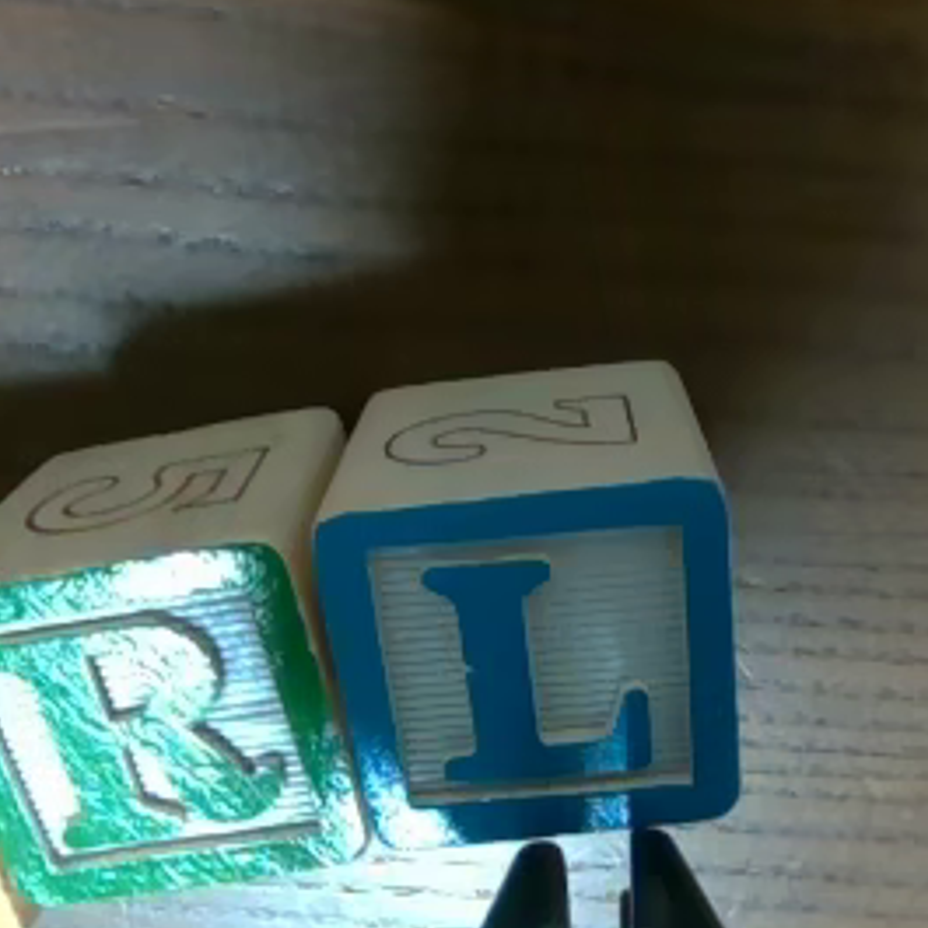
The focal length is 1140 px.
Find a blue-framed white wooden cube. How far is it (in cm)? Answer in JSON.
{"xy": [527, 530], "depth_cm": 8.0}
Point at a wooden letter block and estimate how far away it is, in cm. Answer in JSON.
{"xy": [113, 667], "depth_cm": 8.4}
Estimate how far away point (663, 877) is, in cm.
8.5
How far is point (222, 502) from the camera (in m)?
0.088
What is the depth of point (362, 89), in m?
0.097
